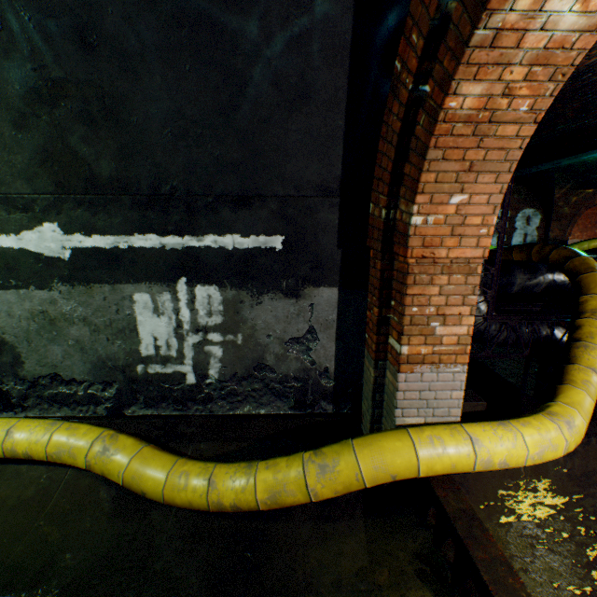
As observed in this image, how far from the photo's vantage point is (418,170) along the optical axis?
2.29 meters

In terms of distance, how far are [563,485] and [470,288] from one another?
2538 millimetres

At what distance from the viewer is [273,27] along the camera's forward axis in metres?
2.11

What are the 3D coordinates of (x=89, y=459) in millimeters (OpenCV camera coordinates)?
(-2124, 1632, 3027)

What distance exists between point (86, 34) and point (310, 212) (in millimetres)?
2126

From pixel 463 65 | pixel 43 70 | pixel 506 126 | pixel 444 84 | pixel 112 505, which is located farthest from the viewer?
pixel 112 505

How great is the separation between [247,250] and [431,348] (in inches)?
81.1

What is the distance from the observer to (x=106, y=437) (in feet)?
10.3

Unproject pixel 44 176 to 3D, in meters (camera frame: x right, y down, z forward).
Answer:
(-2.42, -1.16, 2.84)

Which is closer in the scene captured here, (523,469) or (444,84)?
(444,84)

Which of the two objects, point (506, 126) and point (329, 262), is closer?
point (506, 126)

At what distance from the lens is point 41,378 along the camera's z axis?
137 inches

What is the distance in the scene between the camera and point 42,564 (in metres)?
2.52

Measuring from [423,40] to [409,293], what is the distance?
1.76 metres

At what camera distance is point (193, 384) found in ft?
11.6

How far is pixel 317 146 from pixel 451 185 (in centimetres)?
121

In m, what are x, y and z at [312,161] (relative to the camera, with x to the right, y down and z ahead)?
(0.13, -1.29, 2.82)

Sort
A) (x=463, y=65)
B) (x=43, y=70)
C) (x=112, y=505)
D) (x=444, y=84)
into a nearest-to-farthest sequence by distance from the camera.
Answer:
(x=463, y=65), (x=444, y=84), (x=43, y=70), (x=112, y=505)

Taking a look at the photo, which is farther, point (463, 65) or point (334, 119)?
point (334, 119)

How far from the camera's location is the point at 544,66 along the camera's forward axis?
69.3 inches

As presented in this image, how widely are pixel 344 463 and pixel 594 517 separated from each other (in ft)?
8.60

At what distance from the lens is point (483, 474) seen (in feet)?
10.8

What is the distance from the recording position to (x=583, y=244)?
11.5m
